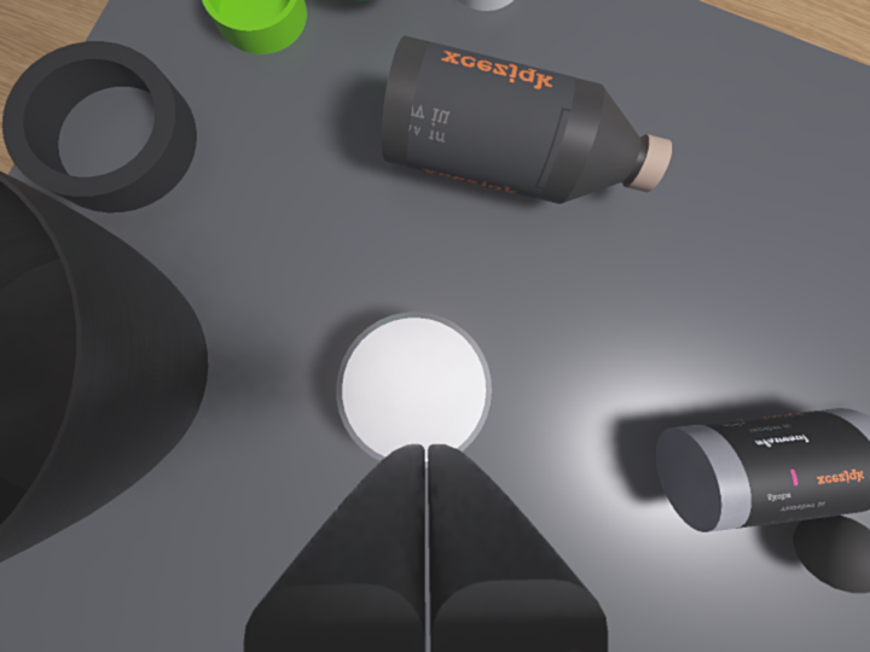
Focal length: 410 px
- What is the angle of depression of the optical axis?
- 82°.
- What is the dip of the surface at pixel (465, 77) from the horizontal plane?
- 0°.
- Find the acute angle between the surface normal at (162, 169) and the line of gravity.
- 90°.
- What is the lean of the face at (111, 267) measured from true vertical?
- 2°.
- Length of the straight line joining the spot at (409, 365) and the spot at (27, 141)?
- 26.1 centimetres.
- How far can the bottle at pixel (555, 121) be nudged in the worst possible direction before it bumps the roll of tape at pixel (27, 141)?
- 12.7 centimetres.
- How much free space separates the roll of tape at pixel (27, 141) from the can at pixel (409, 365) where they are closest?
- 16.0 centimetres.
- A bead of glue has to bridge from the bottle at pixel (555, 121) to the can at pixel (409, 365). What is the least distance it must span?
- 8.4 centimetres.
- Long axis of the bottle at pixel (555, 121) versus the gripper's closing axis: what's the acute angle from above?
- 14°.
